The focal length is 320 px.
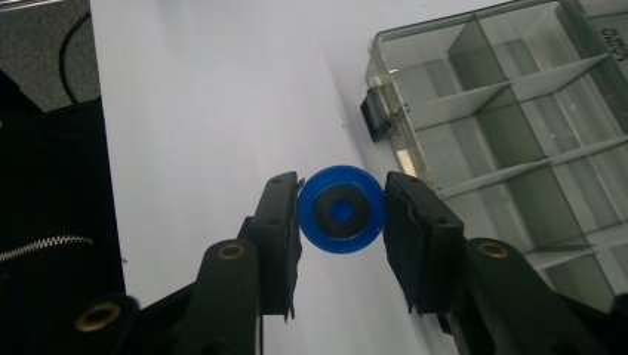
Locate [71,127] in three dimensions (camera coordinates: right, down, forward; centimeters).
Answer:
(-24.7, -5.1, 32.7)

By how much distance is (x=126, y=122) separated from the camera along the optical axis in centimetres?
21.0

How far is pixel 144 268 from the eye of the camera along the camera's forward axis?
0.187m

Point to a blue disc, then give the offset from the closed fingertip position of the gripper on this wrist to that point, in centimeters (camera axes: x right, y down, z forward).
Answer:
[341,209], offset (-0.1, 0.2, -2.5)

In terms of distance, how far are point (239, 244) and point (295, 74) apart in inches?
6.94

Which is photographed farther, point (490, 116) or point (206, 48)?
point (206, 48)

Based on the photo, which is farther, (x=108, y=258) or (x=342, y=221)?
(x=108, y=258)

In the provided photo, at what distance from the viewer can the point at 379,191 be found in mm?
88

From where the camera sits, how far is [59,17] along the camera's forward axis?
0.973m

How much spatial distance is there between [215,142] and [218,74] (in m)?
0.050

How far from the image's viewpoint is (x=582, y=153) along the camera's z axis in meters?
0.185

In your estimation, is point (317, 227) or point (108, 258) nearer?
point (317, 227)

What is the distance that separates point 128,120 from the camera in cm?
21.0

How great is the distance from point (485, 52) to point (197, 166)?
0.188 m

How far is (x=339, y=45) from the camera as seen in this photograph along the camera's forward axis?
230 millimetres

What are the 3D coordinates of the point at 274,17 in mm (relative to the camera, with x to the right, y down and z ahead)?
(-28, -118, 235)

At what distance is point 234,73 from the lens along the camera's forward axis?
8.74 inches
